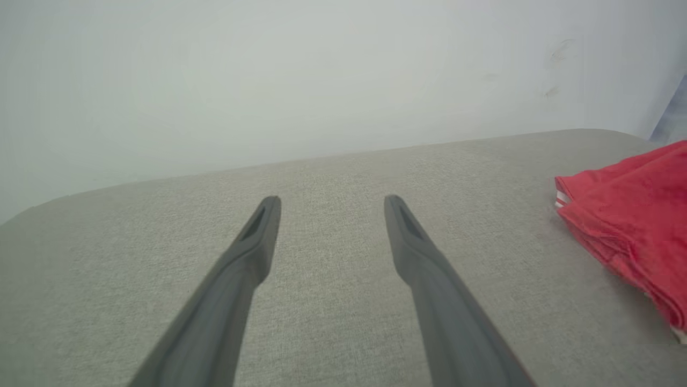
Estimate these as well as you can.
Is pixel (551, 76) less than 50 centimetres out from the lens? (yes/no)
no
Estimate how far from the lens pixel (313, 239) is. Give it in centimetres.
25.5 centimetres
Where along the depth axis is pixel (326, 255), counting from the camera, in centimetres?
23.8 centimetres
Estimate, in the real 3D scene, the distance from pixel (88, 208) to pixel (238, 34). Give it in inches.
14.7 inches
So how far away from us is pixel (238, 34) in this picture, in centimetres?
47.7 centimetres
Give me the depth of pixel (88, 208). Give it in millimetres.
339 millimetres
